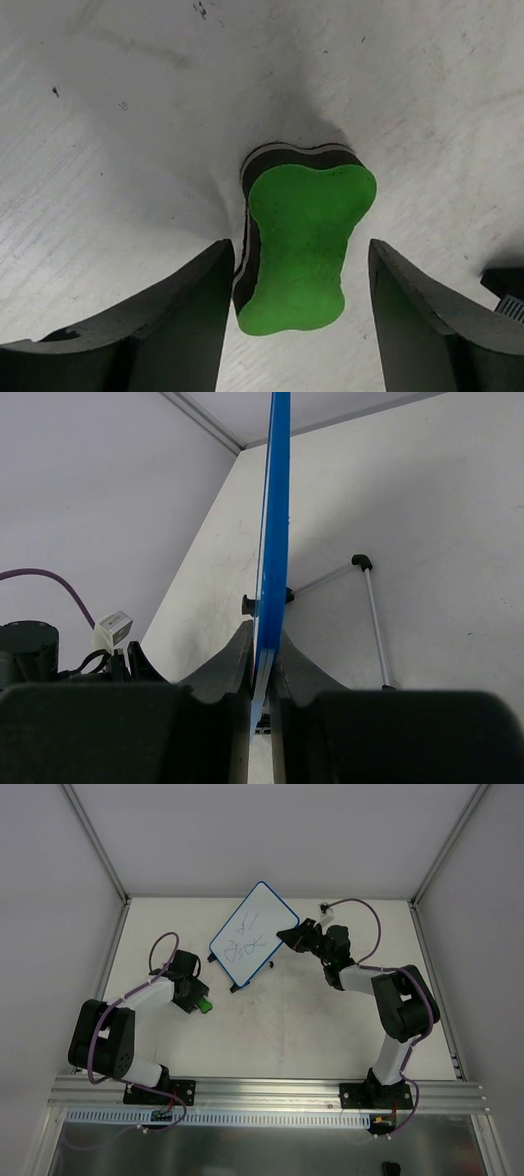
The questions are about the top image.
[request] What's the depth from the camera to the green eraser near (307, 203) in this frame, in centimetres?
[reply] It's 13.1 centimetres away.
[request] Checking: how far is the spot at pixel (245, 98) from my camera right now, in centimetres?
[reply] I'd estimate 12.9 centimetres.
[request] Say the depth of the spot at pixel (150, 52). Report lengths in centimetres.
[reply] Close to 11.7 centimetres.
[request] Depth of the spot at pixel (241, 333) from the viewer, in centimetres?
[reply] Its depth is about 18.5 centimetres.
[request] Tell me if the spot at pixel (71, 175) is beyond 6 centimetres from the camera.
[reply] yes
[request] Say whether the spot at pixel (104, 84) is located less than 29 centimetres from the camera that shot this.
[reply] yes
